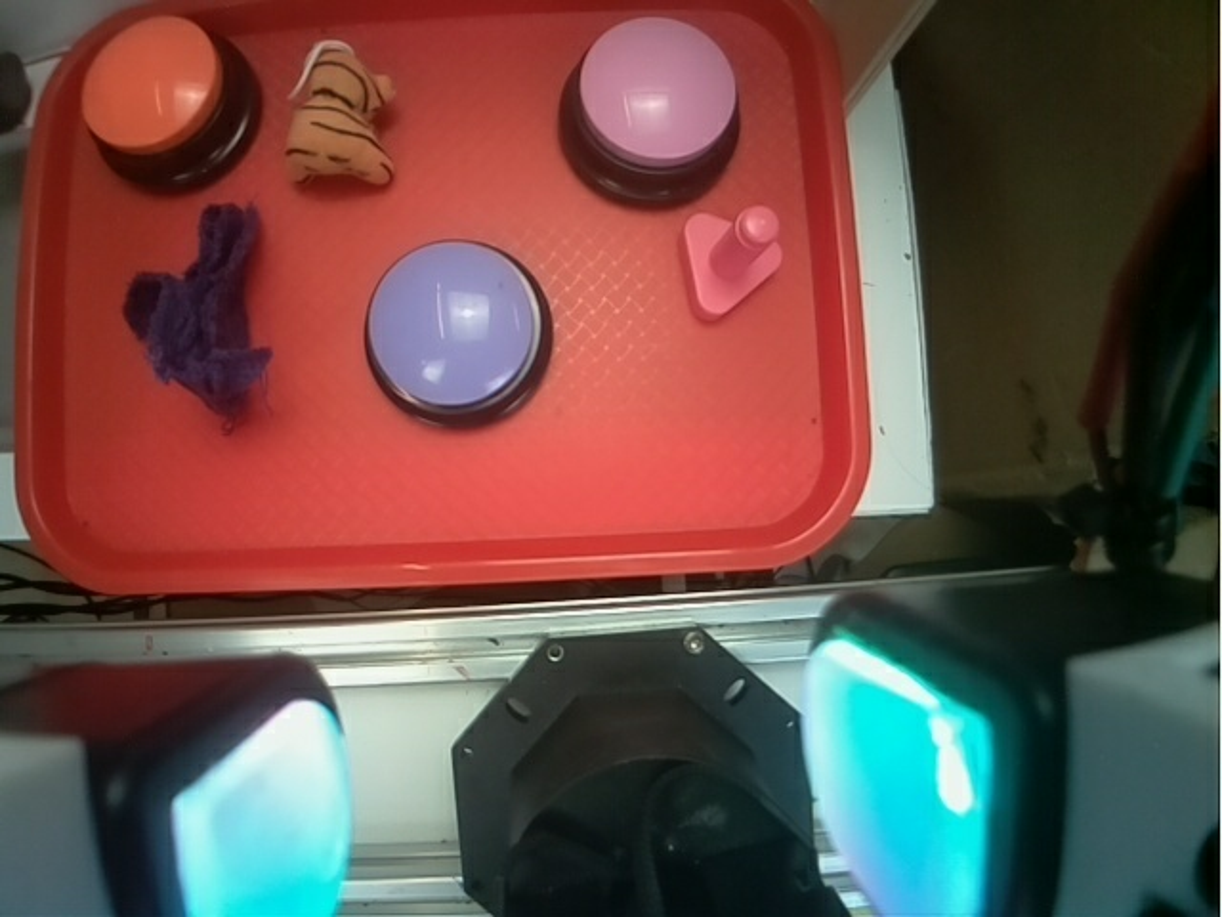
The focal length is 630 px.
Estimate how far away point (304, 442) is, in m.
0.297
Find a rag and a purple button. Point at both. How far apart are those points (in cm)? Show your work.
Rag: at (199, 318), depth ≈ 25.4 cm
Purple button: at (461, 329), depth ≈ 27.1 cm
Difference in the image plane ≈ 10.7 cm
Depth difference = 27.1 − 25.4 = 1.7 cm
Total distance = √(difference in the image plane² + depth difference²) = √(10.7² + 1.7²) = 10.8 cm
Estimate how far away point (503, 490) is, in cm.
29.9
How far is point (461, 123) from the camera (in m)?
0.307
